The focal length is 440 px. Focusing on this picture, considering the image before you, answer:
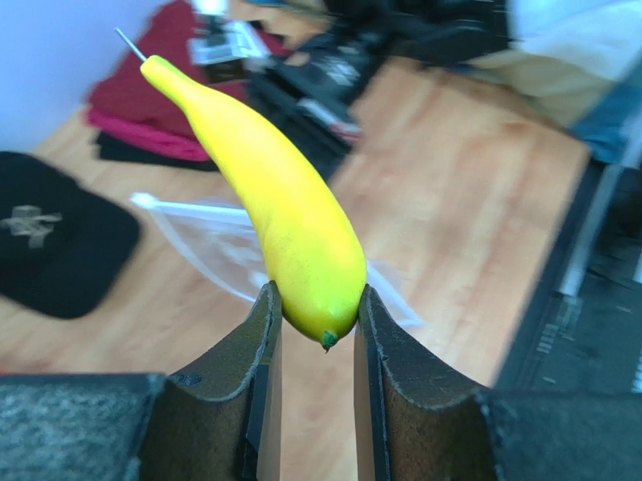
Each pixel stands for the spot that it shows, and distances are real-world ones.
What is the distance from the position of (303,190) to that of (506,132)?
638 mm

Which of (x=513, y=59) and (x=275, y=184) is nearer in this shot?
(x=275, y=184)

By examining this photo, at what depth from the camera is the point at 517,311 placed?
1.817 feet

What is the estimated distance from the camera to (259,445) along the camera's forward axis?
7.2 centimetres

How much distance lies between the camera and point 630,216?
1.893ft

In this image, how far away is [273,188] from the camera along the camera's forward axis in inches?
5.64

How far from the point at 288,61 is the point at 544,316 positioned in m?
0.451

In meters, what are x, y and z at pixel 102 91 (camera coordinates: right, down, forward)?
(-0.311, -0.212, 0.620)

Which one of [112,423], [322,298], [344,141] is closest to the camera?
[112,423]

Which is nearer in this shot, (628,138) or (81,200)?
(81,200)

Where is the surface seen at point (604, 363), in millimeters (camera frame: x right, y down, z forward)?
(349, 152, 524)

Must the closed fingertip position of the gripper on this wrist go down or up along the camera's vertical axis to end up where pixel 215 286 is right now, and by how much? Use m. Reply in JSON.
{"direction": "down", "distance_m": 0.039}

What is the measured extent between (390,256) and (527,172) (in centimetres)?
26.1

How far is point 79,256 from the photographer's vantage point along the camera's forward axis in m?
0.524

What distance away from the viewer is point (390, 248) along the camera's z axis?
586 millimetres

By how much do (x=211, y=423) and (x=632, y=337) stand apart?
2.123 ft

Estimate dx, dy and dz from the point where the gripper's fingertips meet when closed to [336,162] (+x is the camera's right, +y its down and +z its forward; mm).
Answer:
(11, -81, 192)

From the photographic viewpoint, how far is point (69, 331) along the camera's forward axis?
0.518 meters

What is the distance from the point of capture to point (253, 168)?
14.5cm

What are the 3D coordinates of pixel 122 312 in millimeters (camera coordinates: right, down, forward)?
(-243, 89, 532)

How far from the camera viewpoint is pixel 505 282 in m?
0.571

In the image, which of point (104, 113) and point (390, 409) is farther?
point (104, 113)

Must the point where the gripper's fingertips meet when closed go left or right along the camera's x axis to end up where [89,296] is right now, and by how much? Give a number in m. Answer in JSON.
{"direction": "left", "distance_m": 0.277}

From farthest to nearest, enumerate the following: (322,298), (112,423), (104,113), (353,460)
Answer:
1. (104,113)
2. (353,460)
3. (322,298)
4. (112,423)

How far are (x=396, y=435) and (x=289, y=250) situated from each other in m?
0.082

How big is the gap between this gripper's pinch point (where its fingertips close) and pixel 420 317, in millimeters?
422

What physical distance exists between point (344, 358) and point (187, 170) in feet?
1.129
